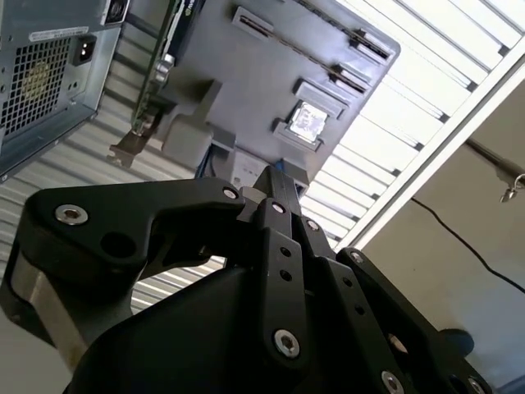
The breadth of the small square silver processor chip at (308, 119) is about 3.6 centimetres.
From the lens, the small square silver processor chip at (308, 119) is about 34.6 centimetres away.
